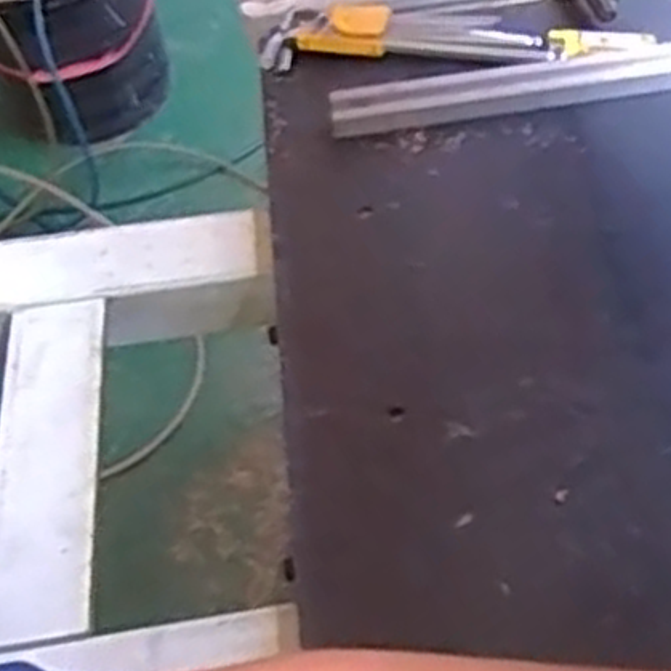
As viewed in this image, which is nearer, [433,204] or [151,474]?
[433,204]

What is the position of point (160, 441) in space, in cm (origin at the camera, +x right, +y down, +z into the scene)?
(-23.2, 13.8, 160.3)

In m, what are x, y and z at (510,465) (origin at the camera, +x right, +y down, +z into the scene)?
(0.095, 0.070, 0.624)

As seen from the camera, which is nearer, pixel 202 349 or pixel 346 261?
pixel 346 261

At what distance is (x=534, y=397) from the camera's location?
2.109 ft

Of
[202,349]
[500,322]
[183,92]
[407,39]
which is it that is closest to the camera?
[500,322]

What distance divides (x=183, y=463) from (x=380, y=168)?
90.4cm

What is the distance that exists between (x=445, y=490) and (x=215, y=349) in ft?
3.257

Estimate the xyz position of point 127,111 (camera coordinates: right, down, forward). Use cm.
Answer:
(-34.9, -37.7, 191.9)

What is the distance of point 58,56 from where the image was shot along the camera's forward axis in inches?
67.80

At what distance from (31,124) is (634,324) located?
1.457m

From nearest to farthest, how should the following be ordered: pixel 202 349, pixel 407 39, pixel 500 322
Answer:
pixel 500 322 < pixel 407 39 < pixel 202 349

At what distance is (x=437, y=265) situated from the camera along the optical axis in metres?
0.710

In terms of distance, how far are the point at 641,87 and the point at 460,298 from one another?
8.53 inches

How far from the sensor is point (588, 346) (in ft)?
2.158

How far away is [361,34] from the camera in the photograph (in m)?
0.819

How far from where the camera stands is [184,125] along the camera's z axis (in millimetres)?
2066

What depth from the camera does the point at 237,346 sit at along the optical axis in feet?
5.229

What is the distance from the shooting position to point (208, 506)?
157.1cm

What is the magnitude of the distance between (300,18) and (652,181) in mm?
292

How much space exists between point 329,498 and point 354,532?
0.079ft

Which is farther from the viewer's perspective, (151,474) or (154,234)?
(151,474)

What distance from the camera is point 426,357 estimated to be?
67.1cm
